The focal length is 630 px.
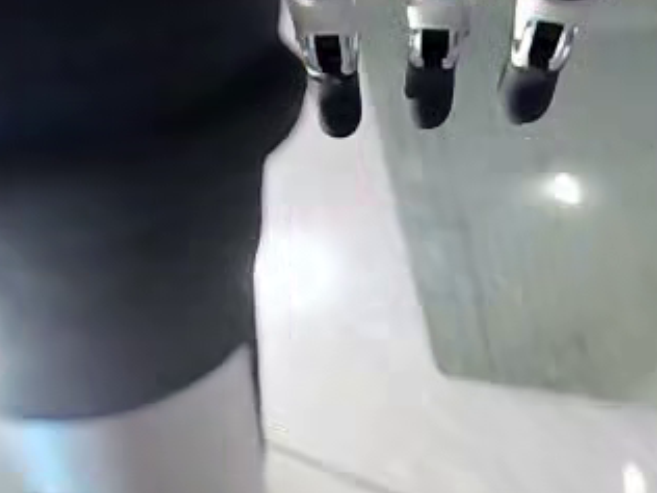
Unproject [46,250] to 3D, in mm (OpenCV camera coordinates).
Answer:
(-28, 0, 68)

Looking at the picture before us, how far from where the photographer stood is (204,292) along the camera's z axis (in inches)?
3.07

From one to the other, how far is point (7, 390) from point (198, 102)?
40 mm

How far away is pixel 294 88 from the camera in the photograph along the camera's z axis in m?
0.069

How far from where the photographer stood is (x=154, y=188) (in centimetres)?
6.5

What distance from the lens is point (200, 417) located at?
0.298ft

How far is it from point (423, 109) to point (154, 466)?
0.471ft

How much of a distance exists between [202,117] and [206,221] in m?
0.013

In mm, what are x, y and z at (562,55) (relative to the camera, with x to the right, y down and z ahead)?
(62, -51, 156)

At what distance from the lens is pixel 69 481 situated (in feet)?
0.278

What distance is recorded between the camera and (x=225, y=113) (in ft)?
0.209

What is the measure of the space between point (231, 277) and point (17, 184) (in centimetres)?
2.6

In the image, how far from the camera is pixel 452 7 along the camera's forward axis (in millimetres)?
148

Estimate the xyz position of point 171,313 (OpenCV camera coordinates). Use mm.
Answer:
(-18, 8, 78)

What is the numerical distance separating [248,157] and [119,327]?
0.025 m

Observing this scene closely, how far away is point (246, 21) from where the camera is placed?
0.191 feet

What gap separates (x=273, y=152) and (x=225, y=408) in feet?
0.132

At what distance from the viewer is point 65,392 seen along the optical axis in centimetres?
7.9
